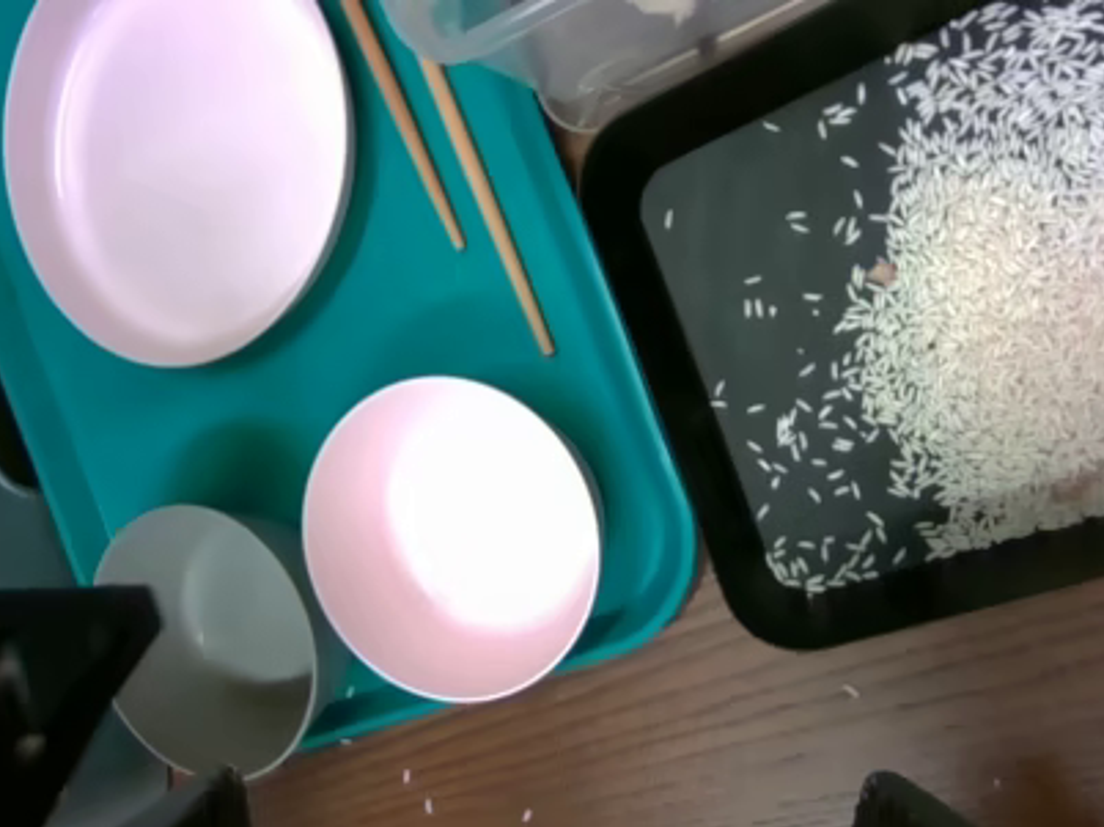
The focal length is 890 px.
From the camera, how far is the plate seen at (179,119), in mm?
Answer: 388mm
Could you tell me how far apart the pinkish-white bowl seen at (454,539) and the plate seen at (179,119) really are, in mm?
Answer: 221mm
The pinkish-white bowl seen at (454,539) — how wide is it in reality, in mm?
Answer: 114mm
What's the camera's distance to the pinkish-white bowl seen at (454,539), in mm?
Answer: 367mm
